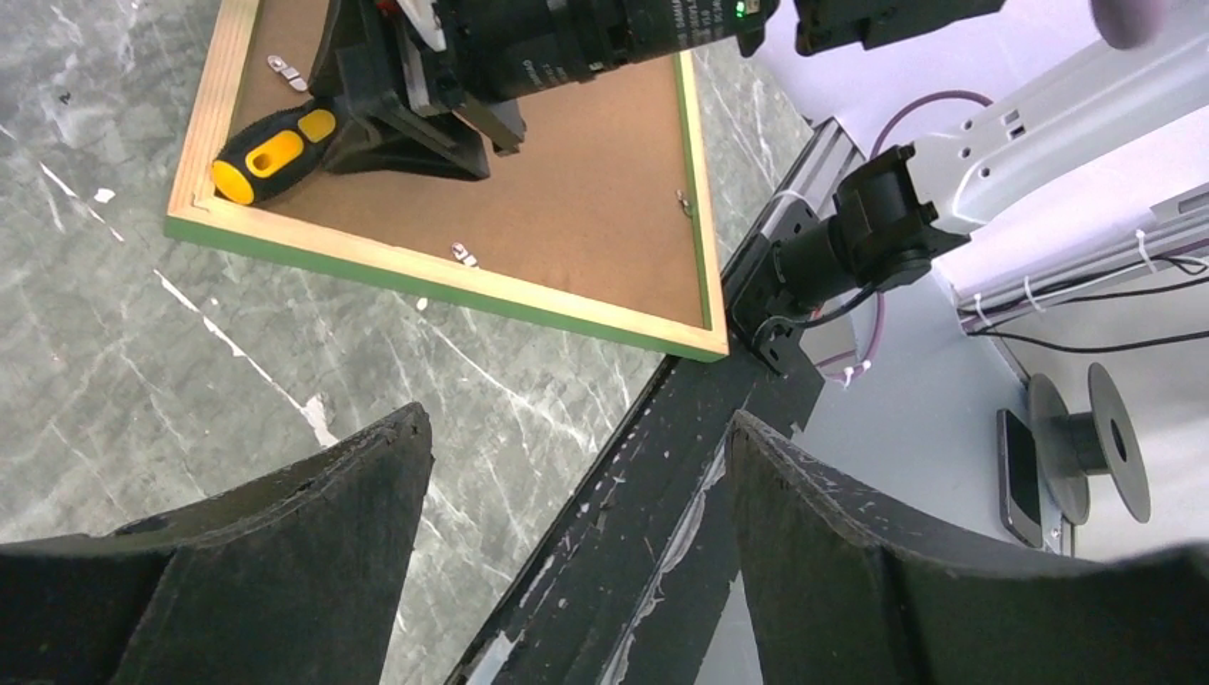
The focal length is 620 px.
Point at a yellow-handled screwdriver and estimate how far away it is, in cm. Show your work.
Position in the image: (270, 156)
Endpoints: (215, 183), (336, 123)
Size in pixels = √((336 - 215)² + (183 - 123)²) = 135 px
Physical size ≈ 6.0 cm
Depth = focal length · physical size / size in pixels = 620 · 6.0 / 135 = 27.6 cm
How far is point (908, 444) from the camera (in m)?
0.579
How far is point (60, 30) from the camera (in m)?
0.271
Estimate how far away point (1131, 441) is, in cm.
79.9
